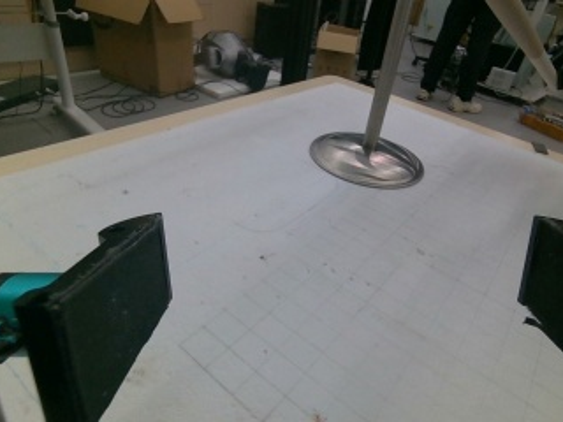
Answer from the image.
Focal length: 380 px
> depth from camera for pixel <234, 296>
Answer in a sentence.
The camera is separated from pixel <234, 296> by 11.0 inches.
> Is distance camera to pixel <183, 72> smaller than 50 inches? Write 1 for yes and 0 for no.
0
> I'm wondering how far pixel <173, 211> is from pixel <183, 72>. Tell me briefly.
Straight-line distance, pixel <183, 72> to pixel <173, 211>: 79.8 inches.
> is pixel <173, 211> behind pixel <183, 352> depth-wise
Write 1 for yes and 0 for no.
1
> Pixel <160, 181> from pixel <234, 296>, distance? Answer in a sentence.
The segment joining pixel <160, 181> and pixel <234, 296> has a length of 6.8 inches.
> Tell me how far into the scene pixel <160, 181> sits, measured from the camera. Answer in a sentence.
Looking through the camera, pixel <160, 181> is about 15.5 inches away.
